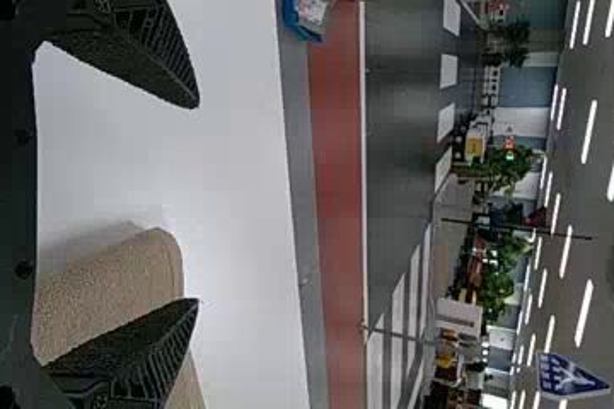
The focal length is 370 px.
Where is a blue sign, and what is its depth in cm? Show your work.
Position in the image: (568, 384)
Edge pixels: (538, 376), (594, 376)
Size in the image = 594 - 538 = 56 px
Real size ≈ 42.8 cm
Depth = focal length × real size / size in the image = 370 × 42.8 / 56 = 282.8 cm
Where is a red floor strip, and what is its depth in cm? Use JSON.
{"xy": [335, 55], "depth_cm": 247.2}
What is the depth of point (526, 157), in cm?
904.5
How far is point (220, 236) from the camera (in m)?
0.42
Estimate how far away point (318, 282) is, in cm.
257.8
